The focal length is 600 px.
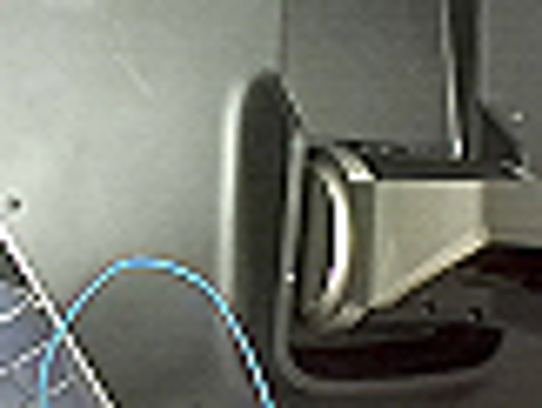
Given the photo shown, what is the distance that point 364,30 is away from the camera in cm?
52.0

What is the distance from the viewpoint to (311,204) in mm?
398

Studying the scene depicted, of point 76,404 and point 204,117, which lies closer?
point 204,117

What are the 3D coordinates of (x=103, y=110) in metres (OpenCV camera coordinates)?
(-0.111, -0.062, 0.395)

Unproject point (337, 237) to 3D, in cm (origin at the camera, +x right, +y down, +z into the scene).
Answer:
(4.1, 2.0, 36.6)

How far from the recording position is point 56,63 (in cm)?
38.6

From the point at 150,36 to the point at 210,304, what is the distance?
189 mm

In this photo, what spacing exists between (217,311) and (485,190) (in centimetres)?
20.5

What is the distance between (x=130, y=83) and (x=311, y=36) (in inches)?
6.61

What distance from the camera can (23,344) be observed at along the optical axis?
2.189ft

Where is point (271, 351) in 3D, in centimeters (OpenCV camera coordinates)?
(0.0, 10.4, 42.3)

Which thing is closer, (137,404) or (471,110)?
(137,404)

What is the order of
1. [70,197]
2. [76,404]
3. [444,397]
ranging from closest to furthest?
[70,197]
[444,397]
[76,404]

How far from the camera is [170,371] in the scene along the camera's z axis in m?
0.407

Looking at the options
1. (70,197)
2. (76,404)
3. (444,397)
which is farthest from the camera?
(76,404)

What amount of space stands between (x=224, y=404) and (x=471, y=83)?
34.5cm

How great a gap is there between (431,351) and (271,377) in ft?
0.481

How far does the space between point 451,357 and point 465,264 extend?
0.190 m

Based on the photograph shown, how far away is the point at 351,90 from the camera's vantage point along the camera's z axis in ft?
1.655

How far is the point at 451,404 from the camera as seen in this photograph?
498 millimetres

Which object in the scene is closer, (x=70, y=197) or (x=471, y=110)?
(x=70, y=197)

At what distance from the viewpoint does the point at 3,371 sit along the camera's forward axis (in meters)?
0.656

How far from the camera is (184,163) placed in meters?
0.412
